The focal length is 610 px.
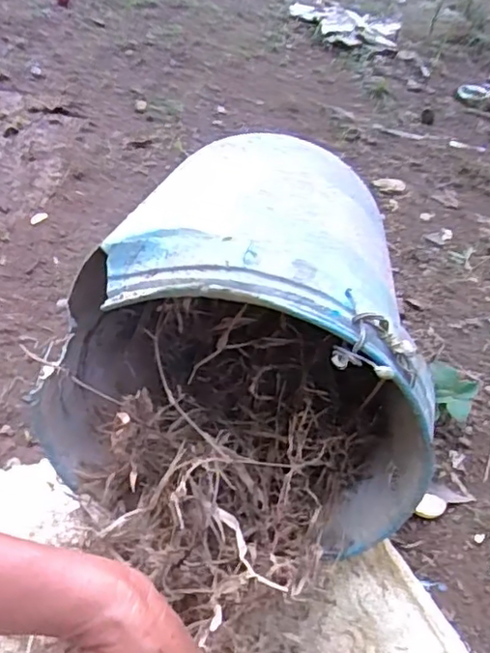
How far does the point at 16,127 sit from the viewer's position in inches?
44.11

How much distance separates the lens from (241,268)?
0.387 metres

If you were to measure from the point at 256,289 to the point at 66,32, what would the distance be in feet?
4.307

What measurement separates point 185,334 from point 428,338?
1.065ft

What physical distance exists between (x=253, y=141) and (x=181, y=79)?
2.703 feet

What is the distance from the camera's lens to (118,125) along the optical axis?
1.140 meters

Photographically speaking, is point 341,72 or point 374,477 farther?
point 341,72

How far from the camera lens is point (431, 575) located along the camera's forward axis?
551 millimetres

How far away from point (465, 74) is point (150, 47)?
71.7cm

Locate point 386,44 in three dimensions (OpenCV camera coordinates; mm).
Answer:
(329, -657, 1450)

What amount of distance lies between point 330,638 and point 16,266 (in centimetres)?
59.9

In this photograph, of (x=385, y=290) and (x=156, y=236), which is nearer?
(x=156, y=236)

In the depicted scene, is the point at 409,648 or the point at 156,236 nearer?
the point at 156,236

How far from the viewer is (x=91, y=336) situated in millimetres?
551

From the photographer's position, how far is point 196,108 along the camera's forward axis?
4.038 ft

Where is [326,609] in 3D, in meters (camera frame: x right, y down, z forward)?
(0.069, 0.240, 0.519)

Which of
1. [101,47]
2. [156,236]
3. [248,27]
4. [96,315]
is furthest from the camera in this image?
[248,27]

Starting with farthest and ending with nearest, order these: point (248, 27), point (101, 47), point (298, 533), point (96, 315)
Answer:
point (248, 27), point (101, 47), point (96, 315), point (298, 533)

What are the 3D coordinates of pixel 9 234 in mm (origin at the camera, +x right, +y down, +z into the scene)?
(-337, -132, 877)

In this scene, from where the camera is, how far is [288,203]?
487mm

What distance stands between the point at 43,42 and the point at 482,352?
1177 mm

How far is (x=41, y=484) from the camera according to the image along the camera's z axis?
57.7 cm

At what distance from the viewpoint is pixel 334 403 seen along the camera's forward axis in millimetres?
536
